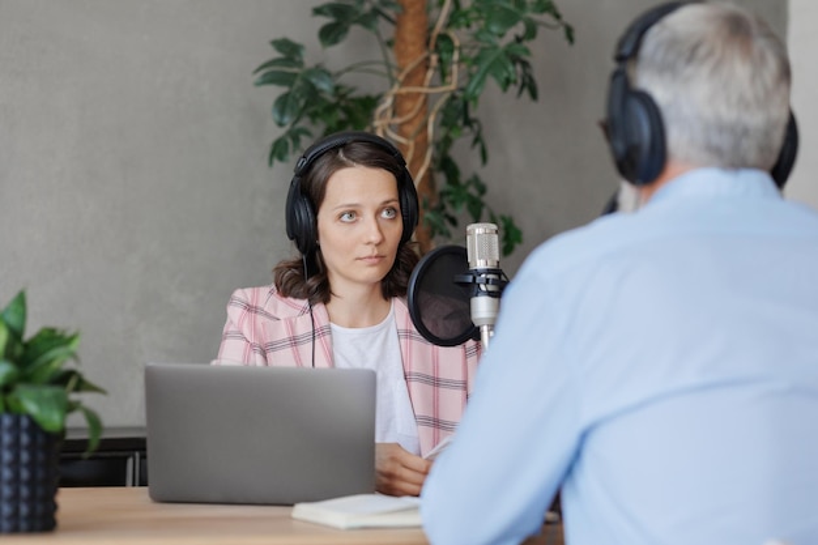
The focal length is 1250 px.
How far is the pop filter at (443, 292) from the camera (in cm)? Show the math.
Edge pixels: (433, 250), (448, 347)
Actual size across the line of sight ≈ 17.0 cm
Size in pixels = √((448 − 433)² + (347 − 250)²) = 98 px
Distance = focal length × actual size ÷ size in pixels = 1250 × 17.0 ÷ 98 = 216.8 cm
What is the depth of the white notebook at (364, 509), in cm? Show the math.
Edge pixels: (291, 513), (419, 511)
Actual size across the line of sight ≈ 18.4 cm
Size in pixels = √((419 − 291)² + (513 − 511)²) = 128 px
Distance = focal length × actual size ÷ size in pixels = 1250 × 18.4 ÷ 128 = 179.7 cm
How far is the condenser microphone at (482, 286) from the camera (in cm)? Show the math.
Edge pixels: (468, 225), (489, 342)
Actual size across the line of sight ≈ 19.3 cm
Size in pixels = √((489 − 468)² + (342 − 225)²) = 119 px
Distance = focal length × actual size ÷ size in pixels = 1250 × 19.3 ÷ 119 = 202.7 cm
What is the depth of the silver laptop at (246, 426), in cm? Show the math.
Edge pixels: (147, 434), (374, 437)
Actual size across the line of sight ≈ 36.4 cm
Size in pixels = √((374 − 147)² + (437 − 434)²) = 227 px
Distance = focal length × actual size ÷ size in pixels = 1250 × 36.4 ÷ 227 = 200.4 cm
